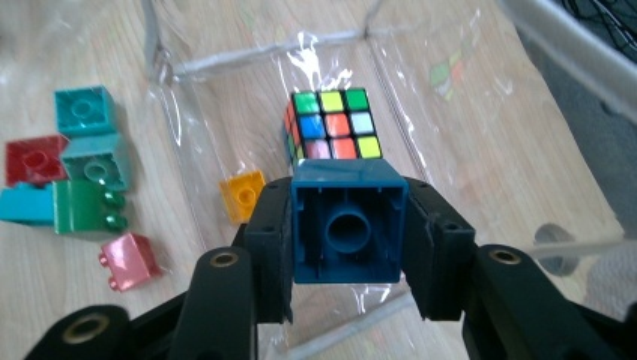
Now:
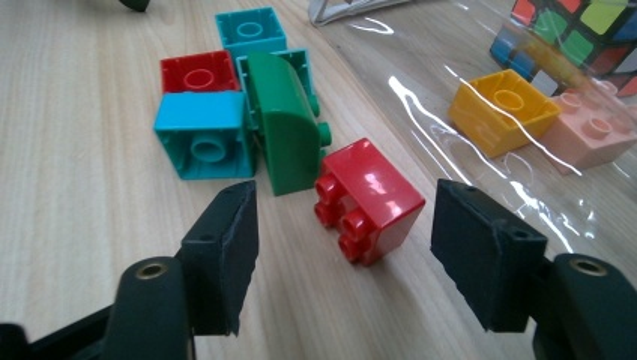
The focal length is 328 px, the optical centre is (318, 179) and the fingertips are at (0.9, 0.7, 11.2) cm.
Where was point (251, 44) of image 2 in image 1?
[79, 129]
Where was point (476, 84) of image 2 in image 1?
[231, 184]
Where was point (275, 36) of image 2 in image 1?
[100, 121]
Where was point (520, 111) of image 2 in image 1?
[249, 207]
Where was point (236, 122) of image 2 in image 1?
[51, 215]
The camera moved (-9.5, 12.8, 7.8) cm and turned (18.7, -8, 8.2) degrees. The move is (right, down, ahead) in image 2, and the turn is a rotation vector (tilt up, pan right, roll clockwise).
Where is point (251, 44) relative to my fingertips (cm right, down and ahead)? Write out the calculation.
In image 1: (79, 129)
Lens distortion: small
Corrected for the turn = (79, 129) rotated by (-18.7, 8, -8.2) degrees = (142, 266)
Disparity in y = 266 - 44 = 222 px
Pixels from centre = 266 - 179 = 87 px
Depth = (focal length * move down - pixels from centre * move ahead) / disparity = (328 * 12.8 - 87 * 7.8) / 222 = (4198.4 - 678.6) / 222 = 3519.8 / 222 = 15.9 cm
Right of the camera = (x - centre x) * depth / focal length = (251 - 318) * 15.9 / 328 = -3.2 cm
Down from the camera = (y - centre y) * depth / focal length = (44 - 179) * 15.9 / 328 = -6.5 cm
From the fingertips = (right, down, depth) - fingertips = (-3.2, -6.5, 15.9) - (0.9, 0.7, 11.2) = (-4.1, -7.2, 4.7) cm
Between the fingers? no
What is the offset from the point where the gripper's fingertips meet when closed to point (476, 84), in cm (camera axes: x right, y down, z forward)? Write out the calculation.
In image 1: (231, 184)
Lens distortion: small
Corrected for the turn = (231, 184) rotated by (-18.7, 8, -8.2) degrees = (284, 304)
Disparity in y = 304 - 84 = 220 px
Pixels from centre = 304 - 179 = 125 px
Depth = (focal length * move down - pixels from centre * move ahead) / disparity = (328 * 12.8 - 125 * 7.8) / 220 = (4198.4 - 975) / 220 = 3223.4 / 220 = 14.7 cm
Right of the camera = (x - centre x) * depth / focal length = (476 - 318) * 14.7 / 328 = 7.1 cm
Down from the camera = (y - centre y) * depth / focal length = (84 - 179) * 14.7 / 328 = -4.3 cm
From the fingertips = (right, down, depth) - fingertips = (7.1, -4.3, 14.7) - (0.9, 0.7, 11.2) = (6.2, -5.0, 3.5) cm
Between the fingers? no
